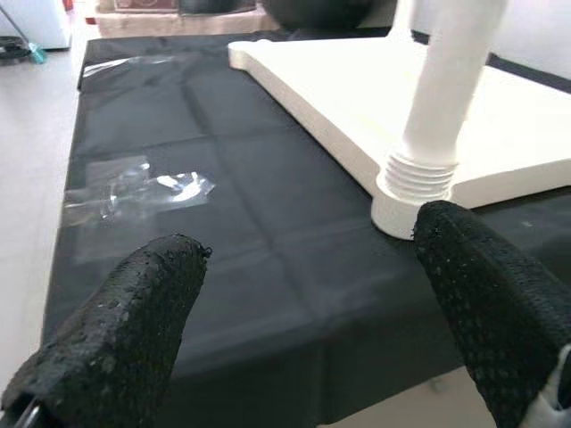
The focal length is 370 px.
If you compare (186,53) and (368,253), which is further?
(186,53)

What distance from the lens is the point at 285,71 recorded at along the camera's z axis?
529mm

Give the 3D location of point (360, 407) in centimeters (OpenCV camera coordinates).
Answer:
(5.3, 14.6, 27.2)

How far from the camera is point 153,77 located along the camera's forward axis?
0.567 metres

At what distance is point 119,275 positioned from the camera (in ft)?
0.234

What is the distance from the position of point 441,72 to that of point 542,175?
19.4 cm

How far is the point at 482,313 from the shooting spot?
0.072m

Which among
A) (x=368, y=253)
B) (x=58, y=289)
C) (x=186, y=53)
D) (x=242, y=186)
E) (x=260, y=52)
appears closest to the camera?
(x=58, y=289)

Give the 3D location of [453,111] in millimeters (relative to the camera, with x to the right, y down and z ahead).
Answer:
(100, -63, 221)

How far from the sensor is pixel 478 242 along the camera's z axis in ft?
0.253

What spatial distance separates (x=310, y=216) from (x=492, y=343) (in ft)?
0.773

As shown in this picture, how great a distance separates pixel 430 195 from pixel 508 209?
11.1 centimetres

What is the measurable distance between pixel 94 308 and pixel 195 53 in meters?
0.737

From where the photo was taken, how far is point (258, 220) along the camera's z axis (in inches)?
11.58

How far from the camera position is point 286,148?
0.397 meters

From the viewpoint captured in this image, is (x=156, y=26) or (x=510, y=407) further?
(x=156, y=26)

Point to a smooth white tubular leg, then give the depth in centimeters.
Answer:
[447, 80], 21.1 centimeters

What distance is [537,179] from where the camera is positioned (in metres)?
0.332
